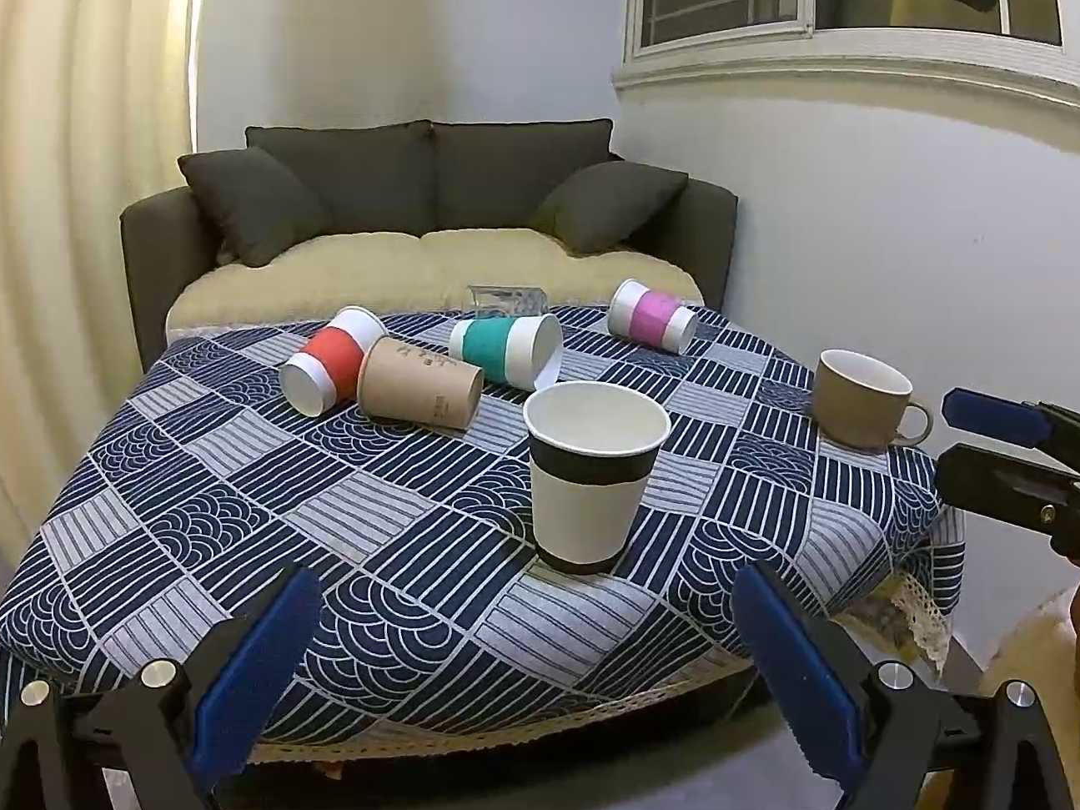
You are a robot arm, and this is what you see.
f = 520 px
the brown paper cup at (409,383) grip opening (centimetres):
6
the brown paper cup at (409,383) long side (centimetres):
10
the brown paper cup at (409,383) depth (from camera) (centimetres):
39
